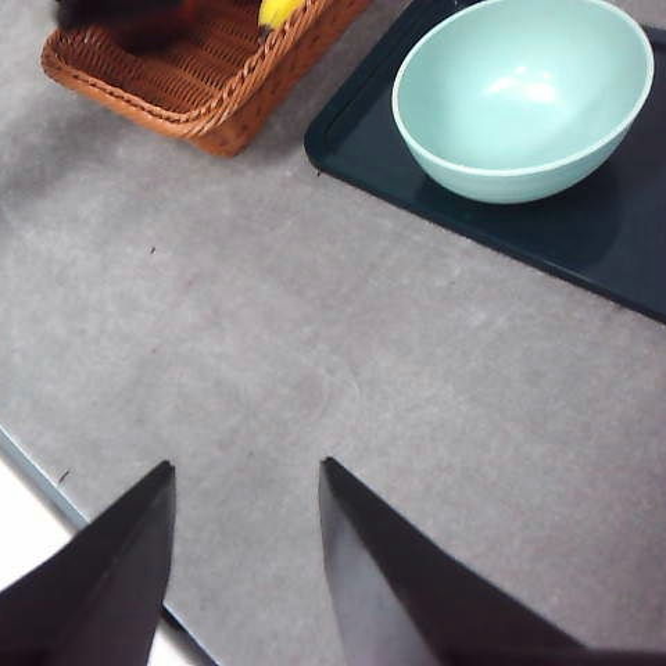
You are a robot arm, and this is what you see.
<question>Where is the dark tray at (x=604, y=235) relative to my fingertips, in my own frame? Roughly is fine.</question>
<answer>7 in to the right, 0 in up and 8 in forward.</answer>
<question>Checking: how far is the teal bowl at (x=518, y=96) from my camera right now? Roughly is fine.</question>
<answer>I'd estimate 15 in.</answer>
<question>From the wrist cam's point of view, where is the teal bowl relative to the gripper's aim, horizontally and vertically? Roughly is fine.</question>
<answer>6 in to the right and 3 in up in the gripper's own frame.</answer>
